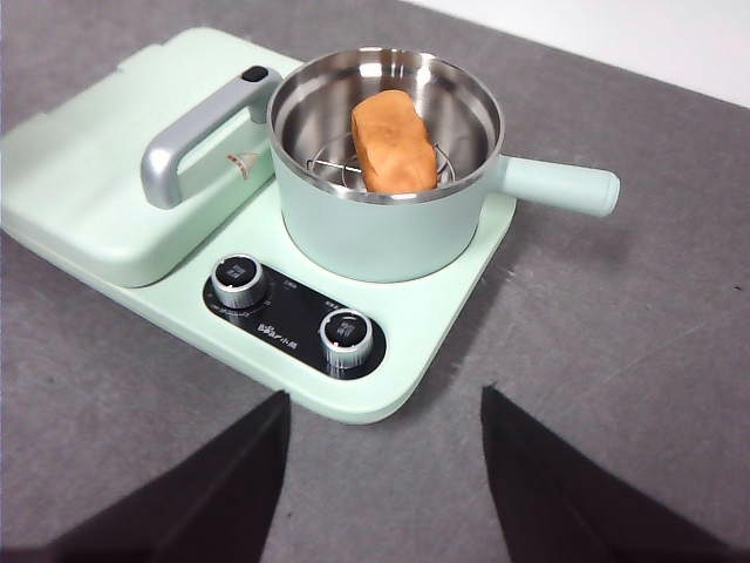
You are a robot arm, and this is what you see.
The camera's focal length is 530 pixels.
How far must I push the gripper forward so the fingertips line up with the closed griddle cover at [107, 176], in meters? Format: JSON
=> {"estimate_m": 0.275}
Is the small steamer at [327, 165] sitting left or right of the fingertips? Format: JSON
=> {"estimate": "left"}
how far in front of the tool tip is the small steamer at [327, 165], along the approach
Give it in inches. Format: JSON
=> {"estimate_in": 11.6}
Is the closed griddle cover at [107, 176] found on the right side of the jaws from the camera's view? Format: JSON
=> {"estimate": false}
